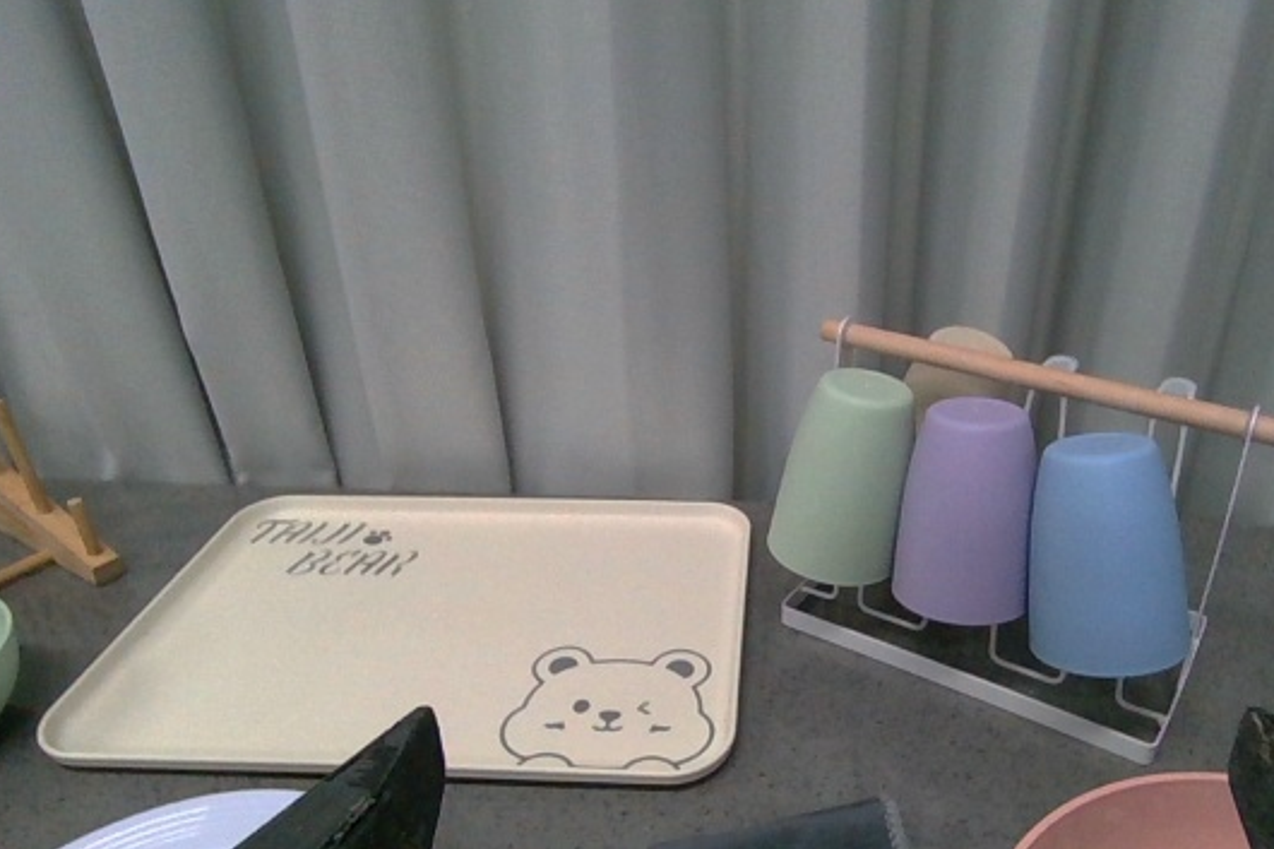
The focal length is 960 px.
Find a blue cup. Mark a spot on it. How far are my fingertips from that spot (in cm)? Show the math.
Where the fingertips would meet: at (814, 732), depth ≈ 10.0 cm
Blue cup: at (1109, 614), depth ≈ 45.6 cm
Forward = object depth - fingertip depth = 45.6 - 10.0 = 35.6 cm
Right of the fingertips ≈ 16.9 cm
Down from the fingertips ≈ 2.4 cm
Distance = √(forward² + right² + down²) = √(35.6² + 16.9² + 2.4²) = 39.5 cm
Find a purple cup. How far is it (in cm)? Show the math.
Pixel: (960, 559)
Edge pixels: (956, 624), (973, 399)
Span in the image = √((973 - 956)² + (624 - 399)²) = 226 px
Physical span ≈ 11.8 cm
Distance from the camera = focal length × physical span / span in the image = 960 × 11.8 / 226 = 50.1 cm
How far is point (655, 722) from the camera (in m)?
0.530
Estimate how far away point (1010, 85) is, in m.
0.600
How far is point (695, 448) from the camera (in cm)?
73.2
